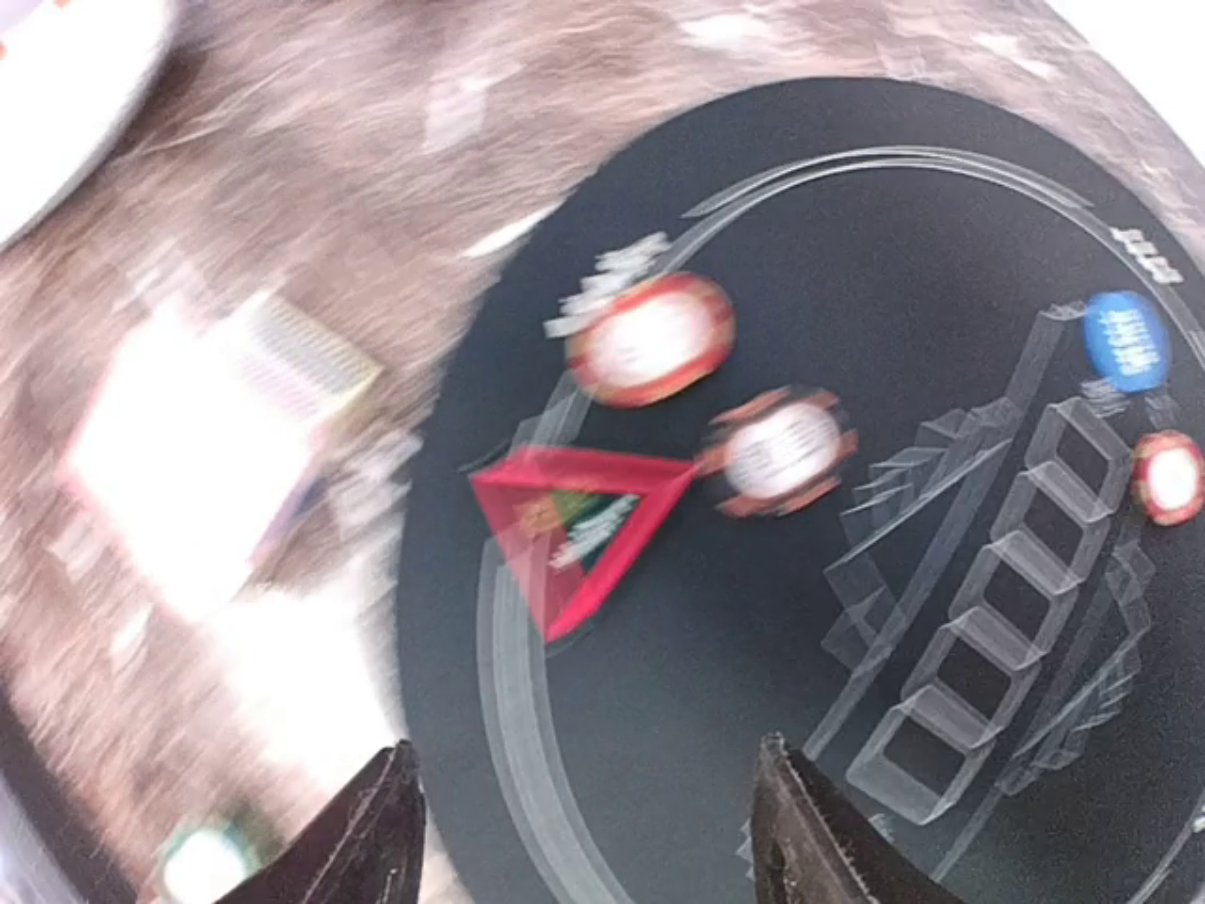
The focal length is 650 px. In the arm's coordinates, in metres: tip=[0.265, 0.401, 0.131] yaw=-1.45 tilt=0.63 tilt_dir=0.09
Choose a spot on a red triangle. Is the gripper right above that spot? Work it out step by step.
Red triangle: pixel (575, 518)
Where the gripper would land: (583, 671)
Error right in the image ~ -0.003 m
Error up in the image ~ 0.052 m
Image right, in the arm's axes = (cos(yaw), sin(yaw)) = (cos(-1.45), sin(-1.45)) = (0.121, -0.993)
Image up, in the arm's axes = (-sin(yaw), cos(yaw)) = (0.993, 0.121)
Move = error right * image right + error up * image up = -0.003 * (0.121, -0.993) + 0.052 * (0.993, 0.121) = (0.051, 0.009) m
Target = tip + move = (0.265, 0.401) + (0.051, 0.009) = (0.316, 0.410) m
Distance to move = sqrt(0.051**2 + 0.009**2) = 0.052 m
Lined up (within 0.02 m)? 0.052 >= 0.02, so no
